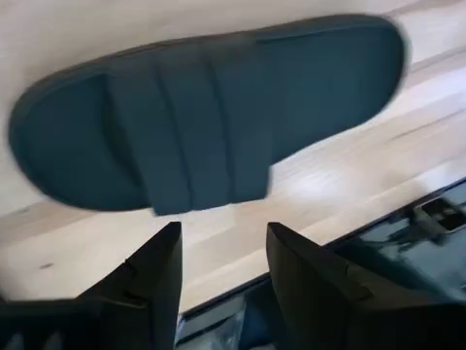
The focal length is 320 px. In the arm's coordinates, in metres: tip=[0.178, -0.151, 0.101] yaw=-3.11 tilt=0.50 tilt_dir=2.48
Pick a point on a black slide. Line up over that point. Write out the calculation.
Black slide: at (204, 122)
Where the gripper would land: (164, 140)
Gap right in the picture ≈ 0.020 m
Gap up in the picture ≈ 0.006 m
Picture right, in the arm's axes = (cos(yaw), sin(yaw)) = (cos(-3.11), sin(-3.11)) = (-1.000, -0.032)
Picture up, in the arm's axes = (-sin(yaw), cos(yaw)) = (0.032, -1.000)
Move = gap right × picture right + gap up × picture up = 0.020 × (-1.000, -0.032) + 0.006 × (0.032, -1.000) = (-0.020, -0.007) m
Goal = tip + move = (0.178, -0.151) + (-0.020, -0.007) = (0.158, -0.158) m
Length of the move = √((-0.020)² + (-0.007)²) = 0.021 m
Lined up already (within 0.02 m)? 0.021 ≥ 0.02, so no
